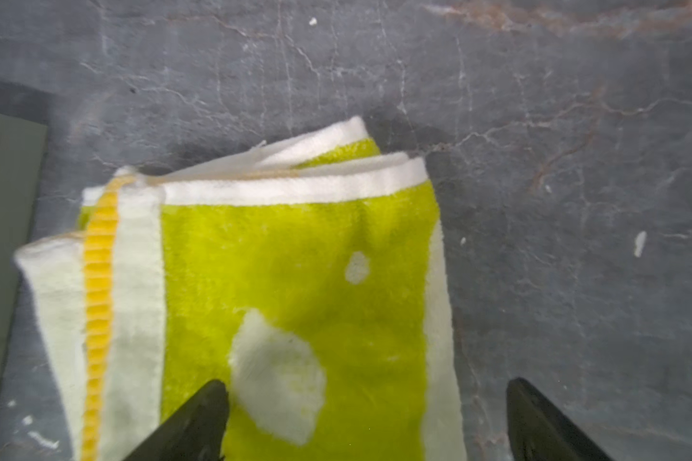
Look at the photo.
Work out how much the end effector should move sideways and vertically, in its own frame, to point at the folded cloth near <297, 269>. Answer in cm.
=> Left 2.2cm / up 2.9cm
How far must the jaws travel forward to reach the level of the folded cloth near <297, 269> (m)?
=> 0.016m
